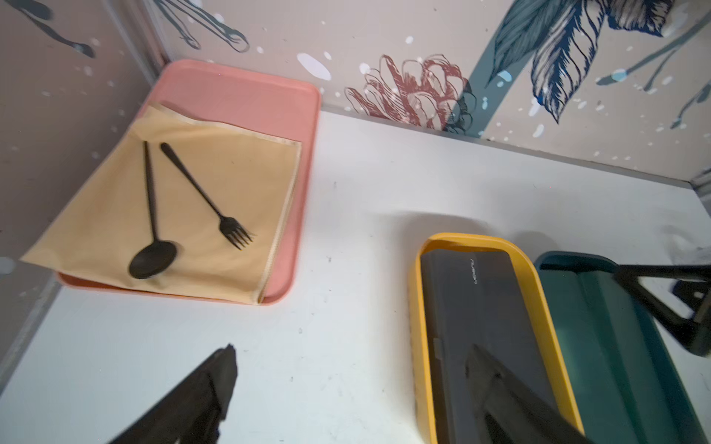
With respect to the gripper tips, the lateral displacement of the yellow tub at x=419, y=327 is 8 cm right.
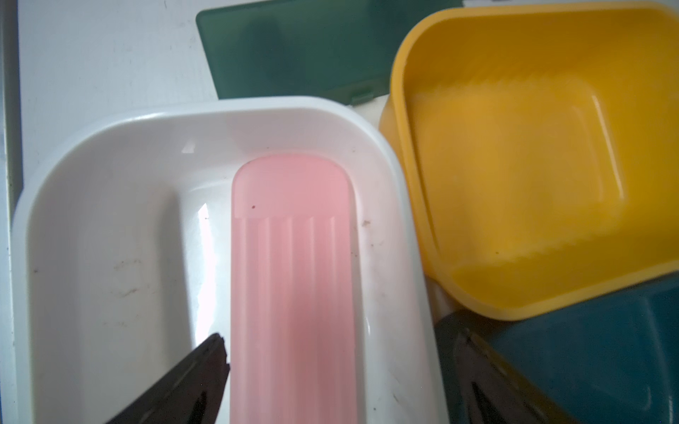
With respect to the gripper tips, the lateral displacement of the pink pencil case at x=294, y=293 is 3 cm left.
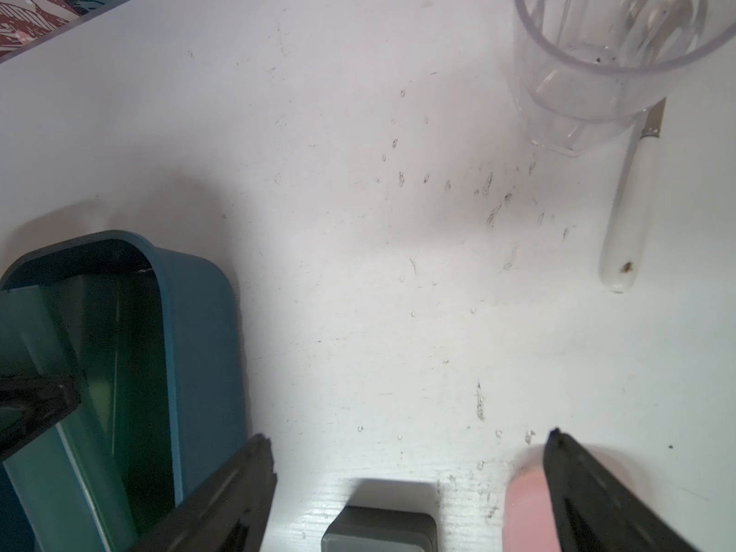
With respect to the gripper tips, the lateral displacement of the box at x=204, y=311 is 14 cm left.
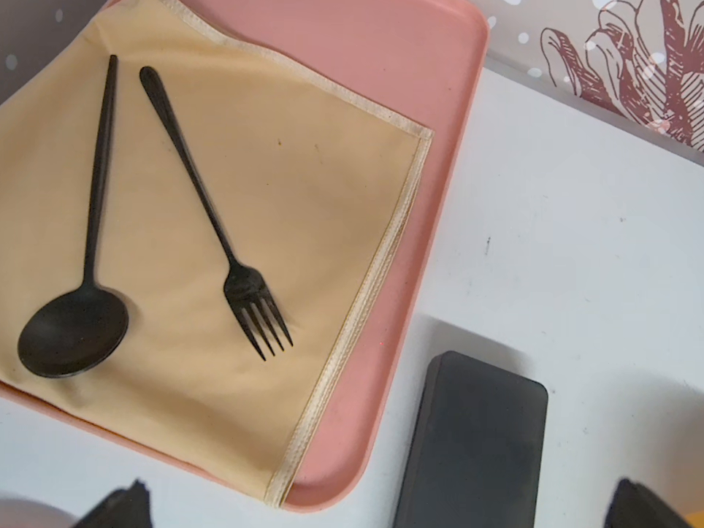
With respect to the gripper tips, the lateral displacement of the tan cloth at x=296, y=193 is 6 cm left.
